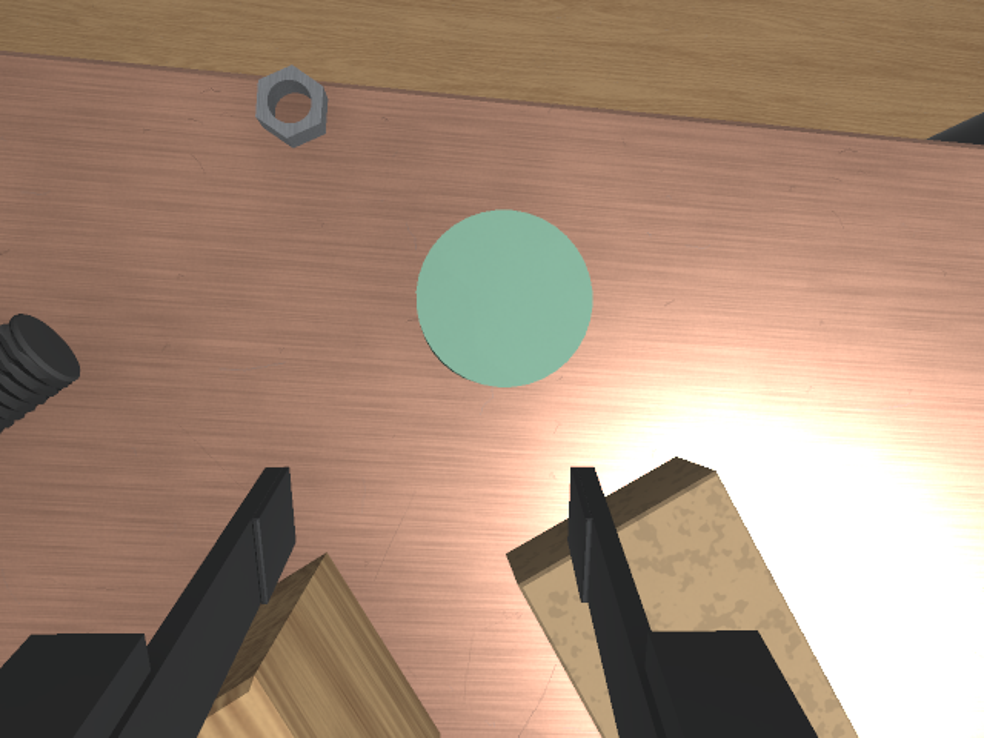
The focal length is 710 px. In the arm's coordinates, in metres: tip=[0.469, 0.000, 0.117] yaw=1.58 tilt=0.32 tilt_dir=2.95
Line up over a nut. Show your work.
Nut: pixel (286, 86)
Where the gripper would land: (432, 472)
Error right in the image ≈ -0.038 m
Error up in the image ≈ 0.099 m
Image right, in the arm's axes = (cos(yaw), sin(yaw)) = (cos(1.58), sin(1.58)) = (-0.009, 1.000)
Image up, in the arm's axes = (-sin(yaw), cos(yaw)) = (-1.000, -0.009)
Move = error right × image right + error up × image up = -0.038 × (-0.009, 1.000) + 0.099 × (-1.000, -0.009) = (-0.099, -0.039) m
New position = tip + move = (0.469, 0.000) + (-0.099, -0.039) = (0.370, -0.039) m
Length of the move = √((-0.099)² + (-0.039)²) = 0.106 m
Lined up already (within 0.02 m)? 0.106 ≥ 0.02, so no
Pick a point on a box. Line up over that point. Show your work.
Box: pixel (677, 588)
Where the gripper would land: (432, 472)
Error right in the image ≈ 0.056 m
Error up in the image ≈ -0.024 m
Image right, in the arm's axes = (cos(yaw), sin(yaw)) = (cos(1.58), sin(1.58)) = (-0.009, 1.000)
Image up, in the arm's axes = (-sin(yaw), cos(yaw)) = (-1.000, -0.009)
Move = error right × image right + error up × image up = 0.056 × (-0.009, 1.000) + (-0.024) × (-1.000, -0.009) = (0.023, 0.056) m
New position = tip + move = (0.469, 0.000) + (0.023, 0.056) = (0.492, 0.056) m
Length of the move = √(0.023² + 0.056²) = 0.061 m
Lined up already (within 0.02 m)? 0.061 ≥ 0.02, so no
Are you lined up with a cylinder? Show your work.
Cylinder: pixel (503, 299)
Where the gripper would land: (432, 472)
Error right in the image ≈ 0.016 m
Error up in the image ≈ 0.044 m
Image right, in the arm's axes = (cos(yaw), sin(yaw)) = (cos(1.58), sin(1.58)) = (-0.009, 1.000)
Image up, in the arm's axes = (-sin(yaw), cos(yaw)) = (-1.000, -0.009)
Move = error right × image right + error up × image up = 0.016 × (-0.009, 1.000) + 0.044 × (-1.000, -0.009) = (-0.044, 0.016) m
New position = tip + move = (0.469, 0.000) + (-0.044, 0.016) = (0.425, 0.016) m
Length of the move = √((-0.044)² + 0.016²) = 0.047 m
Lined up (within 0.02 m)? 0.047 ≥ 0.02, so no
